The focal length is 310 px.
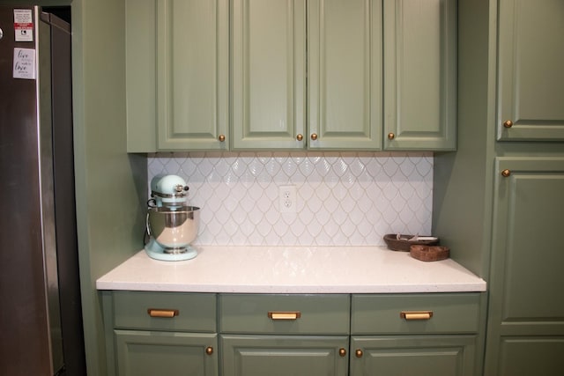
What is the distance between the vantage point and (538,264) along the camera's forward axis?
1.26 meters

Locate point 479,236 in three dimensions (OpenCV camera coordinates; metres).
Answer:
(0.82, 0.20, 1.29)

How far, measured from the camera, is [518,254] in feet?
4.15

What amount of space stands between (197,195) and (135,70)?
704mm

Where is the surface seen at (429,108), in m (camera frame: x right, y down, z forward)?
(0.69, -0.37, 1.46)

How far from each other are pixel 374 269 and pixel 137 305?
3.29ft

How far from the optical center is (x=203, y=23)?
145 cm

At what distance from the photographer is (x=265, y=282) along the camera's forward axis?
4.10 feet

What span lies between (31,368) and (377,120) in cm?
165

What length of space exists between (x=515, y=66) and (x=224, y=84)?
1206mm

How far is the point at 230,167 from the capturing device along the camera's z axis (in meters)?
1.79

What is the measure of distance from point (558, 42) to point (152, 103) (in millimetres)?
1730

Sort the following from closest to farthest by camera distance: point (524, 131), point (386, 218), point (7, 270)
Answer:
point (7, 270) → point (524, 131) → point (386, 218)

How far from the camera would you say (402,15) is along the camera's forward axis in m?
1.44

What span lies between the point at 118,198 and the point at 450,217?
1.60m

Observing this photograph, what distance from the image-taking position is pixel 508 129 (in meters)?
1.24

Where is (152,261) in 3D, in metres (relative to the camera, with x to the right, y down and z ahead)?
(-0.62, 0.35, 1.49)

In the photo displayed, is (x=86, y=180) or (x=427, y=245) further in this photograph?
(x=427, y=245)

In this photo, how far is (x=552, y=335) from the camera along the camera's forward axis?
4.18ft

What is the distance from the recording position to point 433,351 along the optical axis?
126cm

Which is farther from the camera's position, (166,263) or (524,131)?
(166,263)

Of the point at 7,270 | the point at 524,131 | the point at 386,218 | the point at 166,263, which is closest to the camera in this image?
the point at 7,270

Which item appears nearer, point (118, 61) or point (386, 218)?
point (118, 61)
